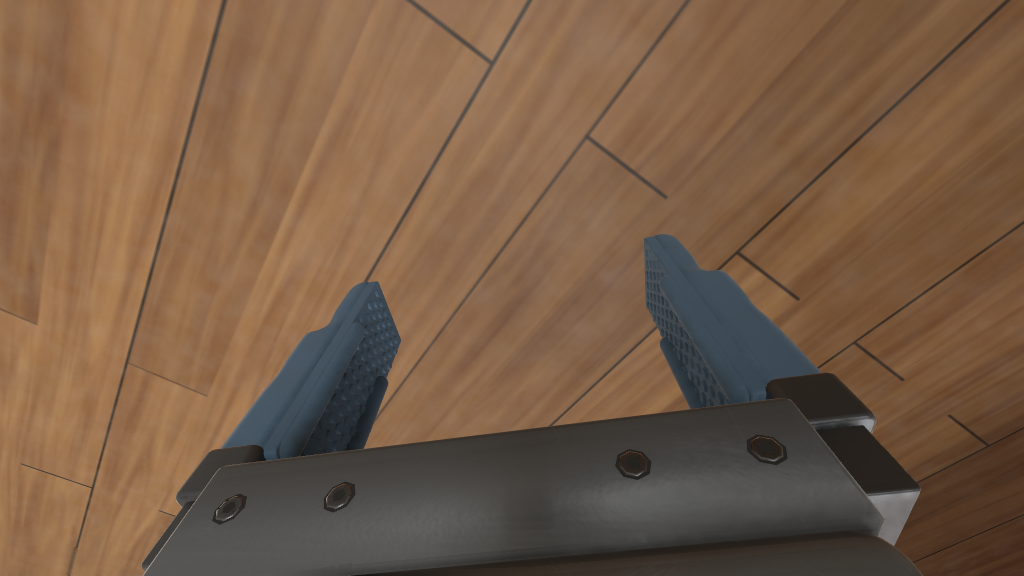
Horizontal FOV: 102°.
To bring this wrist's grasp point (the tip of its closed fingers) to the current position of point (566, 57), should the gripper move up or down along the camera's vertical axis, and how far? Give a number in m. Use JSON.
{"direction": "up", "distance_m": 0.268}

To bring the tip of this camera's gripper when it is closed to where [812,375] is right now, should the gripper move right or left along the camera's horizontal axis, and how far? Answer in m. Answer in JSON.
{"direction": "right", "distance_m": 0.054}

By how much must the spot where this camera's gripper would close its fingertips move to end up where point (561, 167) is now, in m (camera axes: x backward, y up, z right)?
(-0.389, 0.159, 0.064)

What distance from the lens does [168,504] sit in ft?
3.104

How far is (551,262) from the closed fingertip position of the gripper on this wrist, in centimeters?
46.5

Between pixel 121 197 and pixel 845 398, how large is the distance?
2.628ft

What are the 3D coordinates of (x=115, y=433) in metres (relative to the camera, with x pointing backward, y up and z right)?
(-0.828, -0.291, -0.792)

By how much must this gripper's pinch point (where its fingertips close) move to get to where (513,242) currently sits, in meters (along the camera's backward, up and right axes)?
(-0.445, 0.067, 0.001)

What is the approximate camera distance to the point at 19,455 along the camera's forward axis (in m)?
0.871

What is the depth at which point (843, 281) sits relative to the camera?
2.023 ft

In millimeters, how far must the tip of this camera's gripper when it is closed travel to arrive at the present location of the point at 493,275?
474

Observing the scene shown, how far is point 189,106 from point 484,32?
14.92 inches

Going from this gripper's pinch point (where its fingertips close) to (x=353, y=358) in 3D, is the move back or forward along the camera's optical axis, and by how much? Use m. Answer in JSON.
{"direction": "back", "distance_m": 0.029}

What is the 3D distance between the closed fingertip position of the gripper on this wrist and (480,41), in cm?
42.9

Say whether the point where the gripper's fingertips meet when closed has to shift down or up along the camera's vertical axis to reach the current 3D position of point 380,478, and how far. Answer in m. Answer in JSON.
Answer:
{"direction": "down", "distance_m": 0.027}

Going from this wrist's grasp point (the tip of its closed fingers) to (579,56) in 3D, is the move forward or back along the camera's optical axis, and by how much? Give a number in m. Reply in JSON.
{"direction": "forward", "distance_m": 0.325}

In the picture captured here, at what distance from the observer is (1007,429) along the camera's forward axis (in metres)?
0.761

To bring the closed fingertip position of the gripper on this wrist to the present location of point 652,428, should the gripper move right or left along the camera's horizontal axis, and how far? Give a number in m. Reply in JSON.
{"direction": "right", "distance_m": 0.020}

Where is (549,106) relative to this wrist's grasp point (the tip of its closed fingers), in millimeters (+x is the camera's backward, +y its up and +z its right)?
(-353, 223, 45)

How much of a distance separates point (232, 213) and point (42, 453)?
789mm
